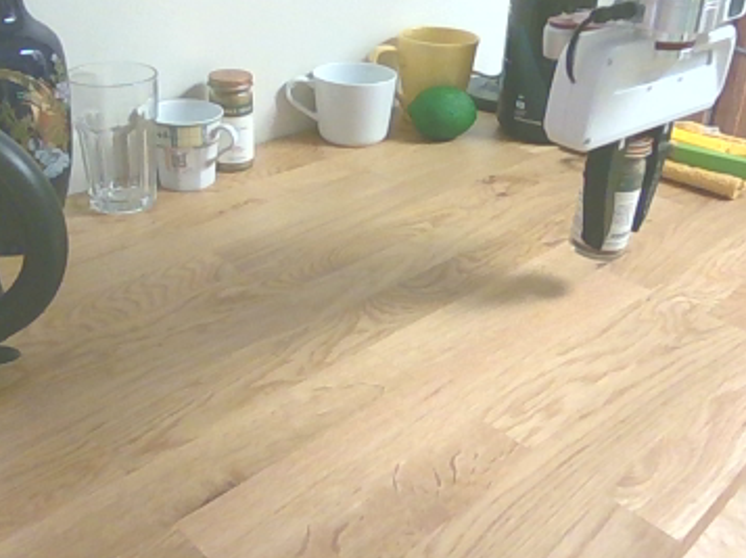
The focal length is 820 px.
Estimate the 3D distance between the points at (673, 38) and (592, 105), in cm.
8.6
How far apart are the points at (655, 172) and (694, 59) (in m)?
0.095
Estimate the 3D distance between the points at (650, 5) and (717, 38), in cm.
11.0
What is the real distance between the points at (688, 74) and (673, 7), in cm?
8.8
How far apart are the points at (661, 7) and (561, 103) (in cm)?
9.5
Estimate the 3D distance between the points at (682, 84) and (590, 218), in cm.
12.5
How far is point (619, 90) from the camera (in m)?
0.578
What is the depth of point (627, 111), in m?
0.595
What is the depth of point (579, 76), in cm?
55.8
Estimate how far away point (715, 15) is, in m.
0.577
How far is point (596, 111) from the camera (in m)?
0.568
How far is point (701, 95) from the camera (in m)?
0.659
